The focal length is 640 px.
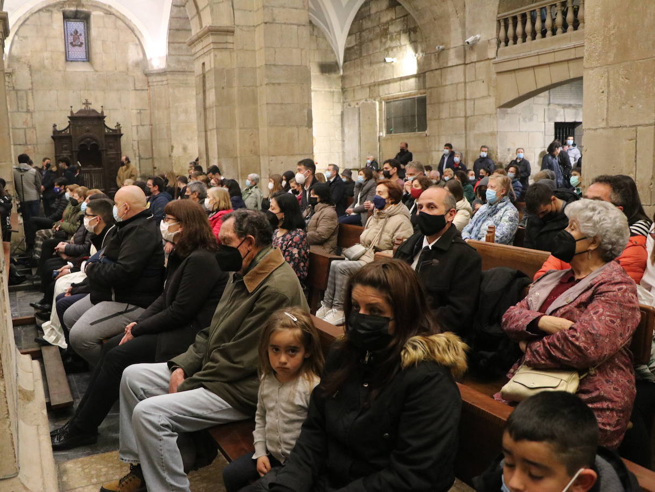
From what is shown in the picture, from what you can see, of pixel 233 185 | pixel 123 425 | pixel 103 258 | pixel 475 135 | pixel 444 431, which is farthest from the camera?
pixel 475 135

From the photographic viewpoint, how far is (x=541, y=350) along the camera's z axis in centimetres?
243

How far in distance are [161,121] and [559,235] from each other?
63.7ft

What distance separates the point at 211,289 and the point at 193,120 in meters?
17.1

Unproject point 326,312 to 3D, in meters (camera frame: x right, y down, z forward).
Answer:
(0.00, 0.56, 5.40)

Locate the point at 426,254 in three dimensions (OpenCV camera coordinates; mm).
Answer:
(563, 51, 3650)

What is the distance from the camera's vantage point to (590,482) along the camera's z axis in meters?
1.58

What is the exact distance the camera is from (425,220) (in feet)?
11.9

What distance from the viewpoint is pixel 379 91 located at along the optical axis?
20.8 metres

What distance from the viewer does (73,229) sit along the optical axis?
8.03 m

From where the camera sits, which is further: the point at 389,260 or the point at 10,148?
the point at 10,148

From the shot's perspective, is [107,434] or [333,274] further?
[333,274]

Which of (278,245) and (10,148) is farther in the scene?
(10,148)

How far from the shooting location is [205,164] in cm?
1211

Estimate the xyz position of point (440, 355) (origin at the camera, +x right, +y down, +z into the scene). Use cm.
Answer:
(37, 36, 208)

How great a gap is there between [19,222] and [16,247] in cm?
99

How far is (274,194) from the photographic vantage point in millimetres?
5782

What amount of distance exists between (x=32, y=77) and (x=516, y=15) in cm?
1432

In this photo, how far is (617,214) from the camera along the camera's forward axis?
2.57 m

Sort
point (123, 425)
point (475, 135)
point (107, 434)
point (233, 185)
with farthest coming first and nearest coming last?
point (475, 135) → point (233, 185) → point (107, 434) → point (123, 425)

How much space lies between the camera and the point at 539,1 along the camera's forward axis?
14632mm

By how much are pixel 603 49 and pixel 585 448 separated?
4913mm

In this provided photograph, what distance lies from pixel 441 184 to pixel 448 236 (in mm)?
3659
